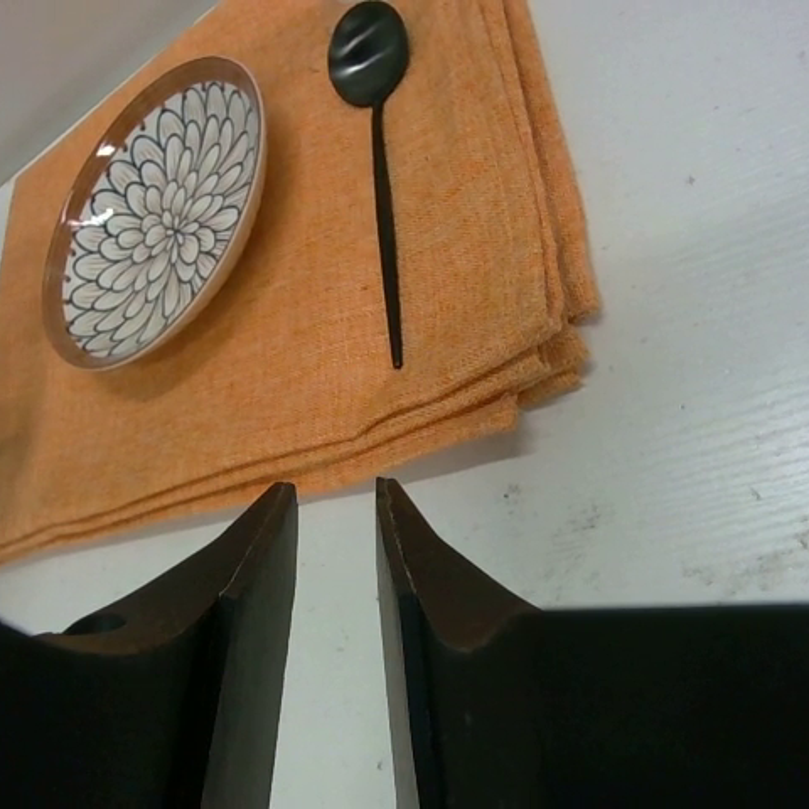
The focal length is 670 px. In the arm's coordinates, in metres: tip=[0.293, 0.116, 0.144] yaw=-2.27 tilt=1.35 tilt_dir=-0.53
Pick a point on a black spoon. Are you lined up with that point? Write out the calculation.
Black spoon: at (368, 46)
Going straight down, the gripper lands at: (548, 572)
Error right in the picture: about -0.045 m
Error up in the picture: about 0.264 m
Picture right, in the arm's axes = (cos(yaw), sin(yaw)) = (cos(-2.27), sin(-2.27)) = (-0.644, -0.765)
Picture up, in the arm's axes = (-sin(yaw), cos(yaw)) = (0.765, -0.644)
Move = error right * picture right + error up * picture up = -0.045 * (-0.644, -0.765) + 0.264 * (0.765, -0.644) = (0.231, -0.136) m
Target = tip + move = (0.293, 0.116) + (0.231, -0.136) = (0.524, -0.020) m
Length of the move = sqrt(0.231^2 + (-0.136)^2) = 0.268 m
Lined up (within 0.02 m)? 0.268 >= 0.02, so no
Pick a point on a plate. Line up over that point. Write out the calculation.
Plate: at (150, 235)
Going straight down, the gripper lands at: (548, 572)
Error right in the picture: about -0.230 m
Error up in the picture: about 0.239 m
Picture right, in the arm's axes = (cos(yaw), sin(yaw)) = (cos(-2.27), sin(-2.27)) = (-0.644, -0.765)
Picture up, in the arm's axes = (-sin(yaw), cos(yaw)) = (0.765, -0.644)
Move = error right * picture right + error up * picture up = -0.230 * (-0.644, -0.765) + 0.239 * (0.765, -0.644) = (0.331, 0.022) m
Target = tip + move = (0.293, 0.116) + (0.331, 0.022) = (0.624, 0.138) m
Length of the move = sqrt(0.331^2 + 0.022^2) = 0.332 m
Already lined up (within 0.02 m)? 0.332 >= 0.02, so no
